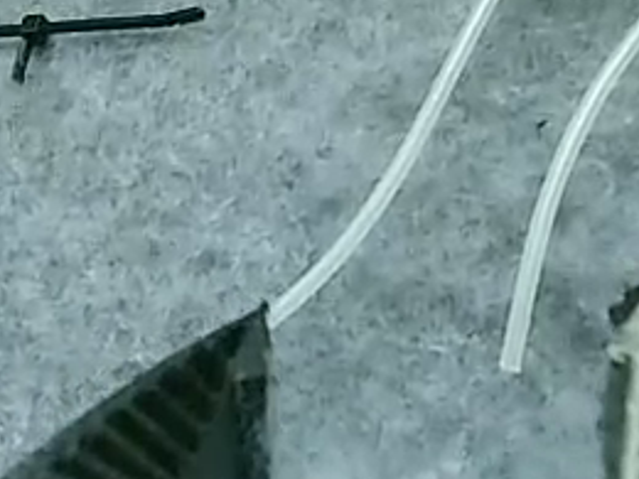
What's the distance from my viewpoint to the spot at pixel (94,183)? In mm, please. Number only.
202
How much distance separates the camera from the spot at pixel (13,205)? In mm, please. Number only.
206
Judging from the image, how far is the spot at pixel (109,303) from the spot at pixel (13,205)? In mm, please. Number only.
29
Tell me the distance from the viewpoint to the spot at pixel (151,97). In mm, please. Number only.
203
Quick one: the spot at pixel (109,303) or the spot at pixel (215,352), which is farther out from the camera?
spot at pixel (109,303)
